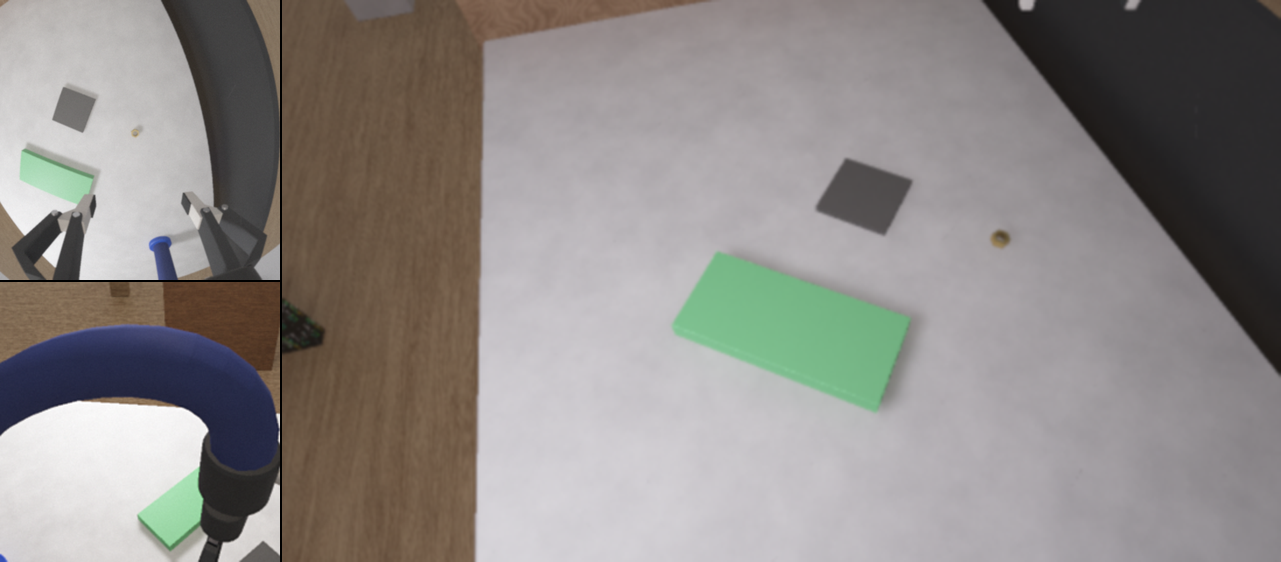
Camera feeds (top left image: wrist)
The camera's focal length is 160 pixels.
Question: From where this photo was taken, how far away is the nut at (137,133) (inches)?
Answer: Around 15.8 inches.

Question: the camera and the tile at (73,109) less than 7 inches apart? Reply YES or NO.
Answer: NO

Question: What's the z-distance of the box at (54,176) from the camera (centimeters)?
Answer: Its depth is about 39.5 centimeters.

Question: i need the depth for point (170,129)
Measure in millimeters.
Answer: About 417 millimeters.

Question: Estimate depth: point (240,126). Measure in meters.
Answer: Maybe 0.313 meters.

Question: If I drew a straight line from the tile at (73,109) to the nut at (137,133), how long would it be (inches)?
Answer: I'd say 7.0 inches.

